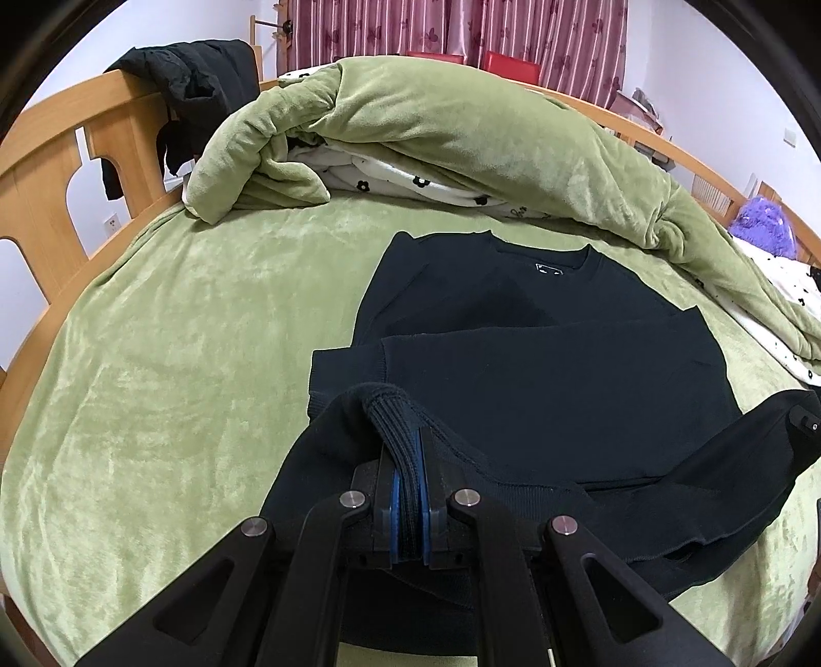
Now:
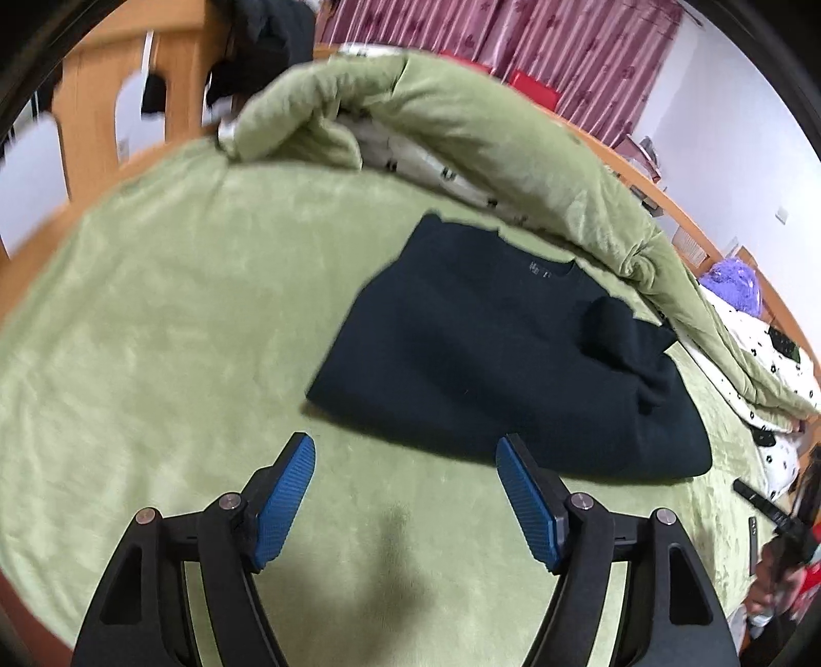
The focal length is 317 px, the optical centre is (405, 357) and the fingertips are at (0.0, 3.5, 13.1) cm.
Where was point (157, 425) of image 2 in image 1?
[134, 531]
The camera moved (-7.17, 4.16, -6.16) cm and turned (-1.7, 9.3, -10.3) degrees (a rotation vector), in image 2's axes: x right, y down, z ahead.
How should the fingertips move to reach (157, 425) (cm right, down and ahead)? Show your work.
Same point in image 1: (134, 531)
Lens distortion: too large to triangulate
Estimated depth ~ 17.6 cm
Right of the camera ~ -18.2 cm
Down from the camera ~ 5.0 cm
From the fingertips = (right, down, depth) - fingertips = (-18.2, 5.0, 17.6) - (0.0, 3.5, 13.1) = (-18.2, 1.5, 4.5) cm
Would closing now pinch that exact spot? no
